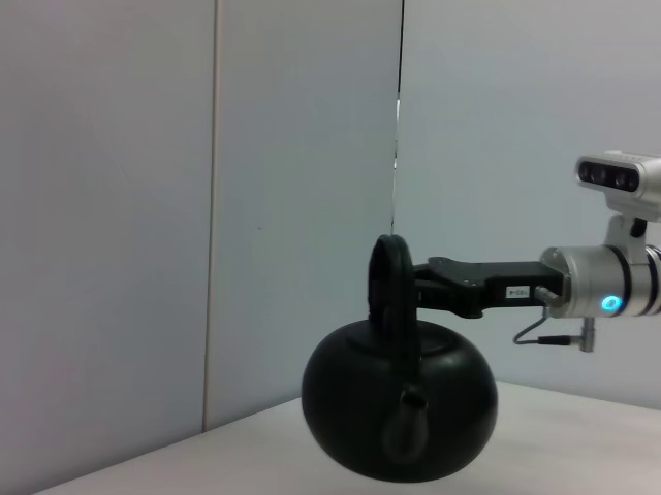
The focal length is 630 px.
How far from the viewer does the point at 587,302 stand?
1.637 feet

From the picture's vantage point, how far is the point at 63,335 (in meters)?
0.507

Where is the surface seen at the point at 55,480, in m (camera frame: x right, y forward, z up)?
(-0.216, 0.511, -0.186)

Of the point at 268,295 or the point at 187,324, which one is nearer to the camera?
the point at 187,324

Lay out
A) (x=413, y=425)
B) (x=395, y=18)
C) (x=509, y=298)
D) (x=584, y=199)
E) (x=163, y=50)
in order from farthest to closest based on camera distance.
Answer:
(x=395, y=18) → (x=584, y=199) → (x=163, y=50) → (x=509, y=298) → (x=413, y=425)

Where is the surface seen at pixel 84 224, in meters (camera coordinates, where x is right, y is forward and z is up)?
(-0.194, 0.515, 0.021)

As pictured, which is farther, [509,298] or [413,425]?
[509,298]

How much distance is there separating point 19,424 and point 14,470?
36 millimetres

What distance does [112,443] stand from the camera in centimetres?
55.5

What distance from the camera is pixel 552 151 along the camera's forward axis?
0.843m

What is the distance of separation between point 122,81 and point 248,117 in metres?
0.162

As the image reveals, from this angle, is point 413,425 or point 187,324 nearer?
point 413,425

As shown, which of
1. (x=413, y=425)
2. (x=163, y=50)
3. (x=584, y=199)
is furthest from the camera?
(x=584, y=199)

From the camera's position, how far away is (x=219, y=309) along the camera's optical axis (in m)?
0.653

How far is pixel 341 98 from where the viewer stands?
81.7cm

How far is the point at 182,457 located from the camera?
0.578 meters

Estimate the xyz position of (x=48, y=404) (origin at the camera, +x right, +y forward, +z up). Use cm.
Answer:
(-21.7, 50.1, -12.2)

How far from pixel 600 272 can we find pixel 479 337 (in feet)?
1.389

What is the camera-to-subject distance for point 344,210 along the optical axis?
843mm

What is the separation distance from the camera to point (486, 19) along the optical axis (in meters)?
0.885

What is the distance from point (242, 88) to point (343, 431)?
39.1 centimetres

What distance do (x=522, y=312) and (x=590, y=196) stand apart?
0.591 feet

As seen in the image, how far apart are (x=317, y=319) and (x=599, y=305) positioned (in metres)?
0.384
